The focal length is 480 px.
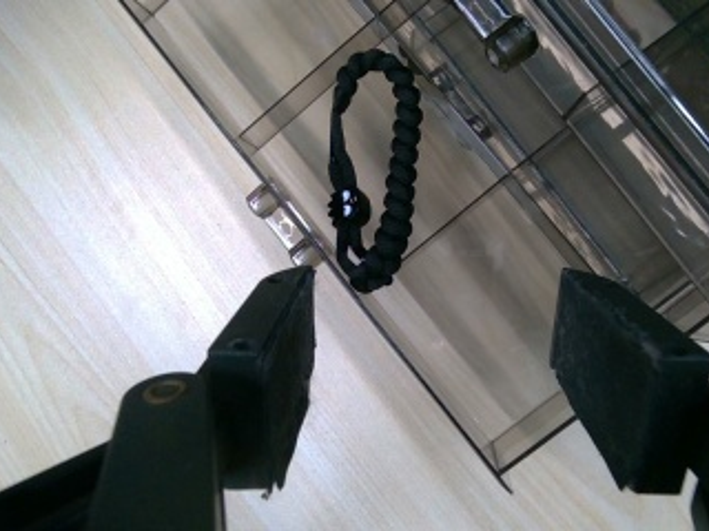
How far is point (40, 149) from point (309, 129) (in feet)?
0.423

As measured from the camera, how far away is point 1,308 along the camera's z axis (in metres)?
0.234

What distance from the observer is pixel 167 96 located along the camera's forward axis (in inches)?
9.16

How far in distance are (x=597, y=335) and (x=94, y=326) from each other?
0.717ft

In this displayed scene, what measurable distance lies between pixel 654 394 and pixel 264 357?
56 mm

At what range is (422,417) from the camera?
0.686ft

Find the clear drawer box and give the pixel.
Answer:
[628, 142]

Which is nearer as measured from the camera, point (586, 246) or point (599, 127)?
point (599, 127)

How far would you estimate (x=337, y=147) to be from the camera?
17.9 cm

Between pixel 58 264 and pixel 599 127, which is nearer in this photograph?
pixel 599 127

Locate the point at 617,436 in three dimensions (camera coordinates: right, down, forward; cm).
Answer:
(4.2, 2.8, 7.4)

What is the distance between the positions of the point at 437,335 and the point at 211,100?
151 millimetres

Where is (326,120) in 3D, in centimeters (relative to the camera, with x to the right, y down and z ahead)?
(-1.2, -6.6, 22.1)

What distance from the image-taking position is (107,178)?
0.233 meters

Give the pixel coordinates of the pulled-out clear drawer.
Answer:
(251, 138)

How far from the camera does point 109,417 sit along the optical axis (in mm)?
225

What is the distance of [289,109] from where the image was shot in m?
0.225

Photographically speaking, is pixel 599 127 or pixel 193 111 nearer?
pixel 599 127

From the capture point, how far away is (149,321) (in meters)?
0.226
